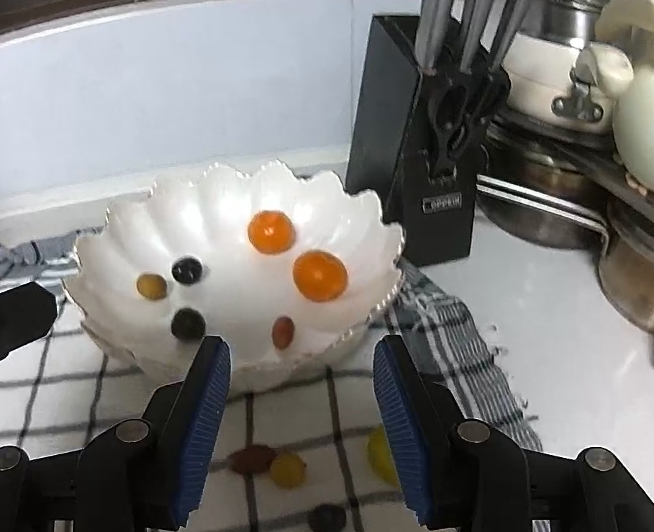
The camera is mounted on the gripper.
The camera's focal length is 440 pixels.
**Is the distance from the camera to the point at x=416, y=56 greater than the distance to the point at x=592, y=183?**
No

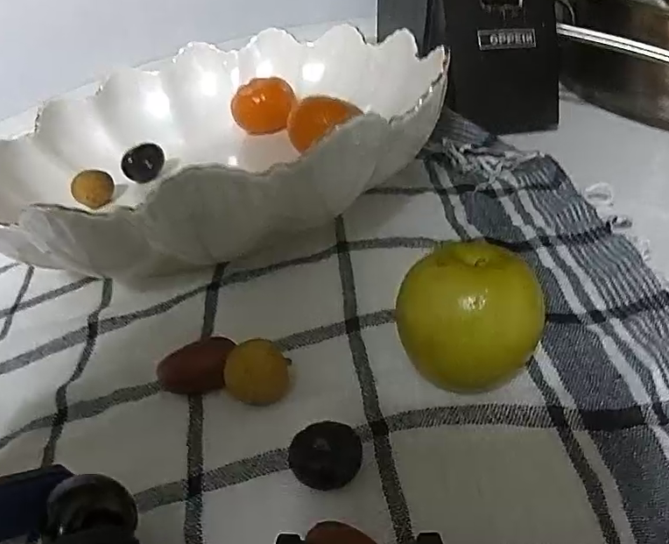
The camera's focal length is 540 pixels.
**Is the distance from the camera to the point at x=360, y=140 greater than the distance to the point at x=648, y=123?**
No

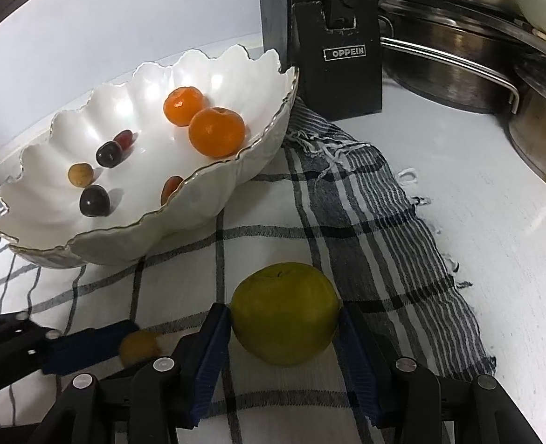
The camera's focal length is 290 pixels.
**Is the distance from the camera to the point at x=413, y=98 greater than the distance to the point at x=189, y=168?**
Yes

